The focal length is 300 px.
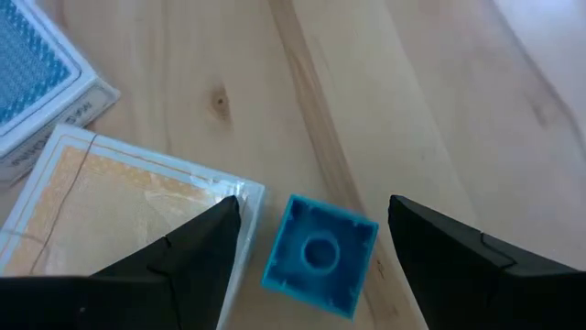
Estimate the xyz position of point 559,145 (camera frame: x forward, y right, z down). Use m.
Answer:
(0.134, 0.121, -0.008)

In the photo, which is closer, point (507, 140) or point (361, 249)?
point (361, 249)

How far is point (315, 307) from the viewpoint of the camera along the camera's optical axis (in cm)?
12.4

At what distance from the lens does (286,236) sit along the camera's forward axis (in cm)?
11.1

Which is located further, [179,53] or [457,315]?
[179,53]

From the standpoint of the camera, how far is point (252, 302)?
12.5cm

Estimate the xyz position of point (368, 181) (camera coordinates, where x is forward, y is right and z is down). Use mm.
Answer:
(134, 34, 8)

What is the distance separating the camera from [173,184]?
0.380 feet

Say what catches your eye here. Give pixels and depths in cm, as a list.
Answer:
- small blue block (319,252): 10.9 cm
- orange-backed card pack (118,215): 10.9 cm

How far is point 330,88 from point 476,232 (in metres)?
0.09

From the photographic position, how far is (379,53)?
0.14 meters

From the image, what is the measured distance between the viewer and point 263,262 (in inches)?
5.04

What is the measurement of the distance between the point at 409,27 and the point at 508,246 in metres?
0.12

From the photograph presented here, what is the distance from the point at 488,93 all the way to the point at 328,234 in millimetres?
103

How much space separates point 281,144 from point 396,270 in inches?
2.91

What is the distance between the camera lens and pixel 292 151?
0.451 feet

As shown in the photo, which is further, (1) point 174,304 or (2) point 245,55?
(2) point 245,55

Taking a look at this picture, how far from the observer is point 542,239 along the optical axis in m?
0.13
